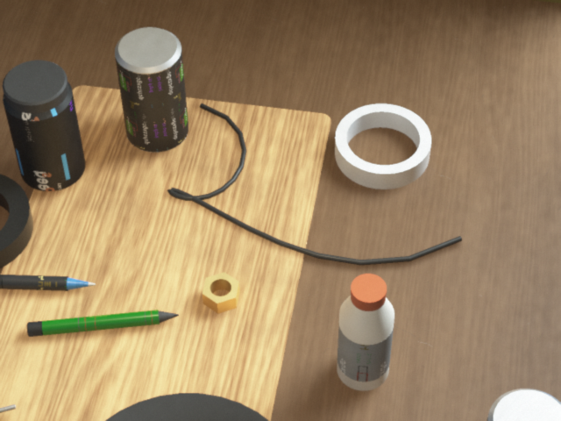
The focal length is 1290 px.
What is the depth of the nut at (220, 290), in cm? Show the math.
Physical size ≈ 3.9 cm
Endpoints: (216, 312), (225, 273)
Size in pixels = √((225 - 216)² + (312 - 273)²) = 40 px
Distance = focal length · physical size / size in pixels = 1290 · 3.9 / 40 = 125.8 cm
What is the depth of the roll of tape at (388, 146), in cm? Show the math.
Physical size ≈ 9.7 cm
Endpoints: (335, 142), (429, 150)
Size in pixels = √((429 - 335)² + (150 - 142)²) = 94 px
Distance = focal length · physical size / size in pixels = 1290 · 9.7 / 94 = 133.1 cm
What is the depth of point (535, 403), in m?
1.012
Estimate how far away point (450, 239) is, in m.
1.264
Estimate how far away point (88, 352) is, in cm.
119.0
